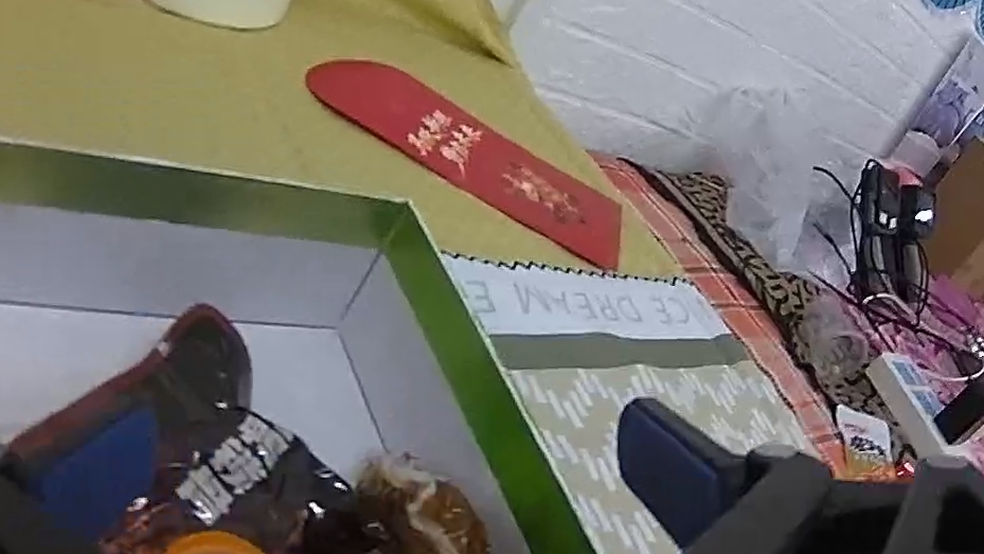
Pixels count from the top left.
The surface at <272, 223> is 5 centimeters above the tabletop.
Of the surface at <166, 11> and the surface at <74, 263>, the surface at <74, 263> is higher.
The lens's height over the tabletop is 21 centimeters.
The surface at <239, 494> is 3 centimeters above the tabletop.
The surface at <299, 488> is 3 centimeters above the tabletop.
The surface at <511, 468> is 6 centimeters above the tabletop.
